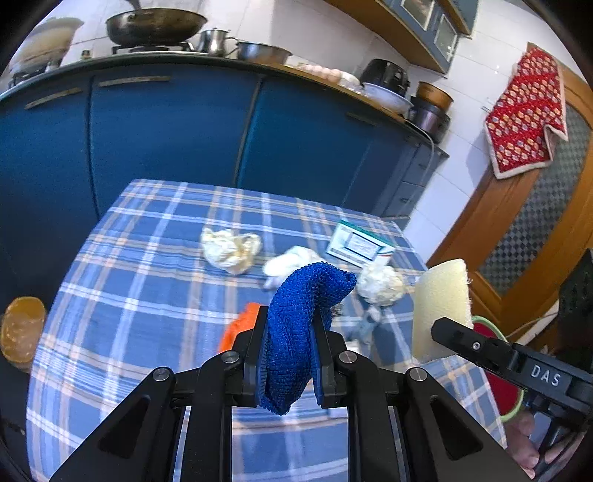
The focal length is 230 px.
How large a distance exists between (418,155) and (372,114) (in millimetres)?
479

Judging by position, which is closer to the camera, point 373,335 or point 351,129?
point 373,335

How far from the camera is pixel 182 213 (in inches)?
12.11

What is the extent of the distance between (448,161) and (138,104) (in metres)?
1.52

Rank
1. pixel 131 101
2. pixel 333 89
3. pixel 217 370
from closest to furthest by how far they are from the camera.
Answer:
1. pixel 217 370
2. pixel 131 101
3. pixel 333 89

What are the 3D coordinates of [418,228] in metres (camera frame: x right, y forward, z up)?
(0.859, 1.365, 0.162)

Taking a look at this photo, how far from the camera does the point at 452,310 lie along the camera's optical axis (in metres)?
0.14

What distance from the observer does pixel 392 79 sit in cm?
75.2

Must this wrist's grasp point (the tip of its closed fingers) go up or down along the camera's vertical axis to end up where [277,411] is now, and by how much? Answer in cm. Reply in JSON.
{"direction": "down", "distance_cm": 4.6}

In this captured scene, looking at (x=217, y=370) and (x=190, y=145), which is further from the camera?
(x=190, y=145)

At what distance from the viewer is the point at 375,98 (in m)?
0.67

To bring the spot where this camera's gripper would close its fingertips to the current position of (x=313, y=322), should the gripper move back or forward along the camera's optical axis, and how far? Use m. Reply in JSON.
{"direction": "back", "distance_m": 0.028}

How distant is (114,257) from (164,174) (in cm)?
32.1

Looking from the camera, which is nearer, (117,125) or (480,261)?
(117,125)

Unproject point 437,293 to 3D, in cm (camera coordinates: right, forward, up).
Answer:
(11.9, 15.7, -3.3)

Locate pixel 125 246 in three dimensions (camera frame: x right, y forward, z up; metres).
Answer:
(-0.205, 0.229, 0.008)

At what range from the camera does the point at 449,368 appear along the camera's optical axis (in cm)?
22.1

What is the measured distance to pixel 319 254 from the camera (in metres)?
0.32

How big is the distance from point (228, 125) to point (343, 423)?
0.57m

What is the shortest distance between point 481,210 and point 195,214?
4.473ft

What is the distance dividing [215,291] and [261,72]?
1.569ft

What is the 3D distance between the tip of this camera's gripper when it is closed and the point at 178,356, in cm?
11.5

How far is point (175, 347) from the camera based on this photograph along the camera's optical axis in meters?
0.17

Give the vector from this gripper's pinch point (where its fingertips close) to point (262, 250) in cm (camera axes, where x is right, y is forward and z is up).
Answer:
(-3.7, 16.6, 3.8)

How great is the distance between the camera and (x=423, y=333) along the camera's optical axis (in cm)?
15.0

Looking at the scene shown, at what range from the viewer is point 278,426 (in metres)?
0.14

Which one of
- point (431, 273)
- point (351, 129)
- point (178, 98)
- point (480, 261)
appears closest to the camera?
point (431, 273)
